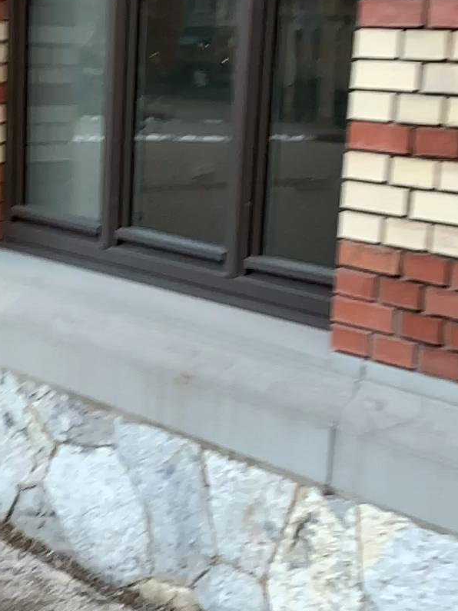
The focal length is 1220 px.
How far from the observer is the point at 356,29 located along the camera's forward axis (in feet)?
9.41

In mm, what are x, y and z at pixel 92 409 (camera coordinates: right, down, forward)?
(-402, 306, 3565)

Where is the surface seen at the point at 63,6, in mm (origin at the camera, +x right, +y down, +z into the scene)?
(-551, -996, 4056)

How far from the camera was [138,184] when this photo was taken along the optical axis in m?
3.85

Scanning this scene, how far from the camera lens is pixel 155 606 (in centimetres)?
342

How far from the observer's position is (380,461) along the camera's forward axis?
2.84m

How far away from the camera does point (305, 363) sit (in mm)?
3074

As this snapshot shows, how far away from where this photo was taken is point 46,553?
147 inches

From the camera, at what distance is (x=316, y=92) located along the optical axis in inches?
131

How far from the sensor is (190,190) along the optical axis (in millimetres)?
3690

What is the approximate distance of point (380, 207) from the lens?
288 centimetres

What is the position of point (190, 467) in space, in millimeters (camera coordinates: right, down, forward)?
(-105, 437, 3291)
